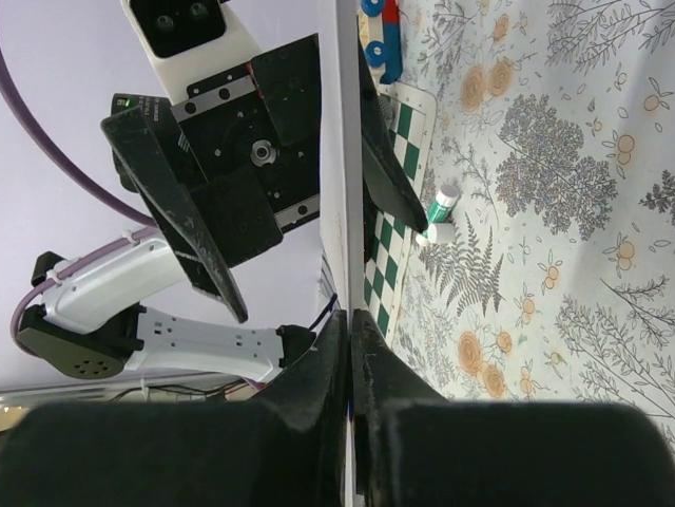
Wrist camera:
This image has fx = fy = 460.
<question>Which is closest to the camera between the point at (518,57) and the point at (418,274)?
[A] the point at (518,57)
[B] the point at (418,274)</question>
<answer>[A] the point at (518,57)</answer>
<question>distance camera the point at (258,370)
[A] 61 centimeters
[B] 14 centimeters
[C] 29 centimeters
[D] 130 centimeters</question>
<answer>[A] 61 centimeters</answer>
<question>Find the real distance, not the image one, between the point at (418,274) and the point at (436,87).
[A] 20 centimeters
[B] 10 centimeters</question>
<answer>[A] 20 centimeters</answer>
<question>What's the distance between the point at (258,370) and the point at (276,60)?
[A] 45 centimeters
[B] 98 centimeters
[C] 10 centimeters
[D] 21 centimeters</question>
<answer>[A] 45 centimeters</answer>
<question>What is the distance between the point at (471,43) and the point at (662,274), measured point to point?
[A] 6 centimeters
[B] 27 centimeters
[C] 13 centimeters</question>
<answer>[B] 27 centimeters</answer>
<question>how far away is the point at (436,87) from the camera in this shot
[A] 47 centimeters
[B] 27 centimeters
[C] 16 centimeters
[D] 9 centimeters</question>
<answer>[A] 47 centimeters</answer>
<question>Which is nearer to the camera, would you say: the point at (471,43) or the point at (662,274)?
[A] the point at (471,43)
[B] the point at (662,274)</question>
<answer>[B] the point at (662,274)</answer>
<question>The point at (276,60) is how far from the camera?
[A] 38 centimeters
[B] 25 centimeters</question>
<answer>[B] 25 centimeters</answer>
